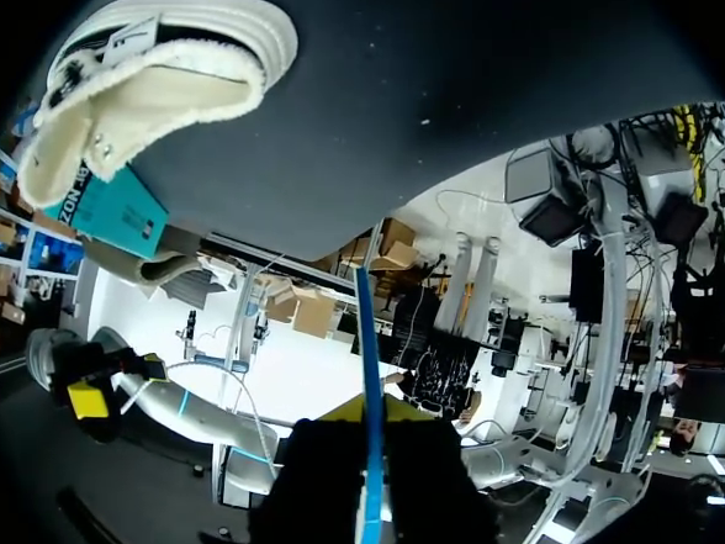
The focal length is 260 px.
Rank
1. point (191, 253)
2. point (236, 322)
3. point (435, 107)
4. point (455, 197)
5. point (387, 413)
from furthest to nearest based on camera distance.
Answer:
point (191, 253), point (455, 197), point (236, 322), point (435, 107), point (387, 413)

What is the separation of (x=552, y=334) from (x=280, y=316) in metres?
4.696

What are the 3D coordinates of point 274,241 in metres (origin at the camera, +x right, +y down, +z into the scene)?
(-0.225, -0.081, 0.634)

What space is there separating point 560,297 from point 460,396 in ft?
5.804

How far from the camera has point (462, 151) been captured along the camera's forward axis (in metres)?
0.171

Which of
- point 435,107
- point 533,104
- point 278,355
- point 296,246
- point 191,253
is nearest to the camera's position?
point 533,104

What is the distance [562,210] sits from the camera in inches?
26.96

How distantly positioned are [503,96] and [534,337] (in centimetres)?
475.9

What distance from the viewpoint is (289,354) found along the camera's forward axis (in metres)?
3.039

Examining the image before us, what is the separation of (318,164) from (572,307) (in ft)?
4.089

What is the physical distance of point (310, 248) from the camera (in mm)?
608

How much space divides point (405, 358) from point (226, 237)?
1939mm

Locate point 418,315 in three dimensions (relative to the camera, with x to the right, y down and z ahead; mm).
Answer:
(549, 419, 2466)

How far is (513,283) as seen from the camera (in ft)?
7.705

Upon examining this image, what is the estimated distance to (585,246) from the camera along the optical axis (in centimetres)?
81.5

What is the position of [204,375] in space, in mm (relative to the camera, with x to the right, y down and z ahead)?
(-2189, 1357, 2849)

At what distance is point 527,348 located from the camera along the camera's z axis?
3726 millimetres

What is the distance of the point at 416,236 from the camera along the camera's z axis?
2150mm

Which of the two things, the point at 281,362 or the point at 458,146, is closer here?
the point at 458,146

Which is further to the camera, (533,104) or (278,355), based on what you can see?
(278,355)

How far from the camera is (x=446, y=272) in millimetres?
2642

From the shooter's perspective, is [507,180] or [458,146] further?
[507,180]

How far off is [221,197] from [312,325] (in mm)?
1502
